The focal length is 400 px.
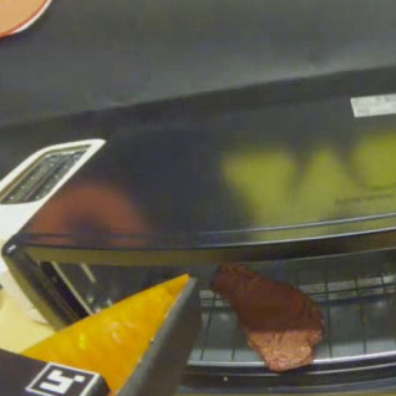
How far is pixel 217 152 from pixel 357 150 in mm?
102

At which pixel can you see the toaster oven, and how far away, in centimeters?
(290, 220), 19.7 centimeters

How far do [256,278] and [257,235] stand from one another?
0.15 metres

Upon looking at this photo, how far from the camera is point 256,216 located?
0.21 m

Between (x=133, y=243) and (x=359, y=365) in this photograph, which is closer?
(x=133, y=243)

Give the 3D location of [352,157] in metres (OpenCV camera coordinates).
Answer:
(0.097, -0.028, 0.237)

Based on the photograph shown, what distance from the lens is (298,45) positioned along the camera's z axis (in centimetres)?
48.5

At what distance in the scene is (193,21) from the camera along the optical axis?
498mm

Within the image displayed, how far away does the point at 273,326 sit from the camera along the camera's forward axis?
29.0cm

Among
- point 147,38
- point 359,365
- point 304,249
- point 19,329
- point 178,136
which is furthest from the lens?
point 147,38

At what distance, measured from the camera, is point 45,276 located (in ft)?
0.84

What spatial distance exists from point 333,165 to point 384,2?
37.0 centimetres

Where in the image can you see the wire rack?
[352,320]

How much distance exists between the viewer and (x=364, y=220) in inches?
7.14

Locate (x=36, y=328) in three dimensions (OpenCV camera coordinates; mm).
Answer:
(-206, 188, 437)

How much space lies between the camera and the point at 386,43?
45.6 cm

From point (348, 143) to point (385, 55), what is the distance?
310 millimetres

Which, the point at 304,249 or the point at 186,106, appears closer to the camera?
the point at 304,249

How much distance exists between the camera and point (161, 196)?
252 millimetres
